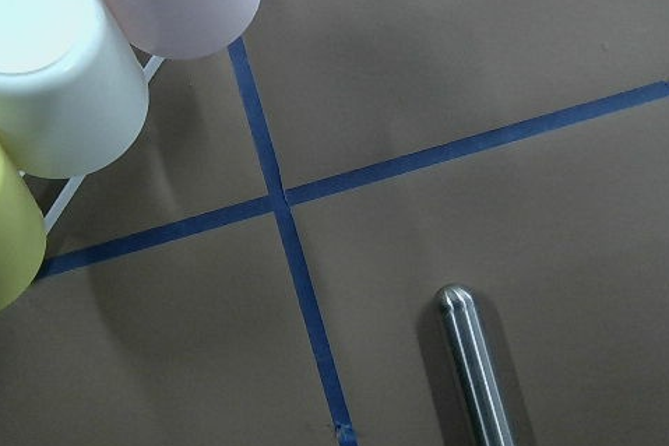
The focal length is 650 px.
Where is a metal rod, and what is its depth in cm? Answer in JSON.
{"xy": [461, 320], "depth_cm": 34.9}
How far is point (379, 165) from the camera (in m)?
0.372
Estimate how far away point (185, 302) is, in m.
0.367
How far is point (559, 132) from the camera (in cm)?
37.3
